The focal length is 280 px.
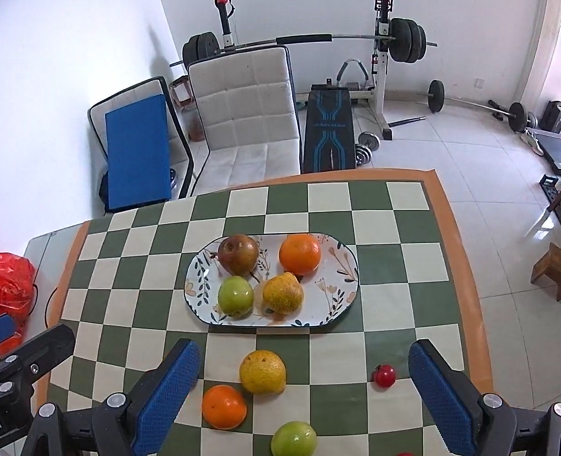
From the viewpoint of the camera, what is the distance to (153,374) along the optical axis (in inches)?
3.18

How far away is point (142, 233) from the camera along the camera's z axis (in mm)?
554

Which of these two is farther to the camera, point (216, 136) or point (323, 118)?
point (323, 118)

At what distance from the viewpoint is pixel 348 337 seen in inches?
14.47

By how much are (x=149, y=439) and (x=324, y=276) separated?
379 millimetres

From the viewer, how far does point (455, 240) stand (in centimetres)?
42.9

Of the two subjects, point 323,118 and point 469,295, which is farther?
point 323,118

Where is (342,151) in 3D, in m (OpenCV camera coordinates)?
(0.335, -0.432, 1.490)

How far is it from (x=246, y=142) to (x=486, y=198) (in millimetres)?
1395

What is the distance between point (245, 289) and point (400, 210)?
315 mm

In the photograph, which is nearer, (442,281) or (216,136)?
(442,281)

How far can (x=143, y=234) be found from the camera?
0.55m

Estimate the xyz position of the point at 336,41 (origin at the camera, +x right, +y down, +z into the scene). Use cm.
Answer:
(36.8, -138.7, 168.3)

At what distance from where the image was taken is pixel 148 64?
4.687 feet

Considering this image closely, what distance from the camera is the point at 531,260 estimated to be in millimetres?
1058

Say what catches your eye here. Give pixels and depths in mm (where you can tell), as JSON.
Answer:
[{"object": "wooden stool", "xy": [560, 271]}, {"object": "floral oval plate", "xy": [343, 281], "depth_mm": 405}, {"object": "green apple", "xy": [293, 442], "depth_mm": 254}, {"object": "yellow citrus", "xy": [262, 371], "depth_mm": 306}, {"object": "weight bench", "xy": [330, 124], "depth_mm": 1598}]

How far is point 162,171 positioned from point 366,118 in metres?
1.57

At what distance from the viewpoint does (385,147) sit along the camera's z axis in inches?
66.47
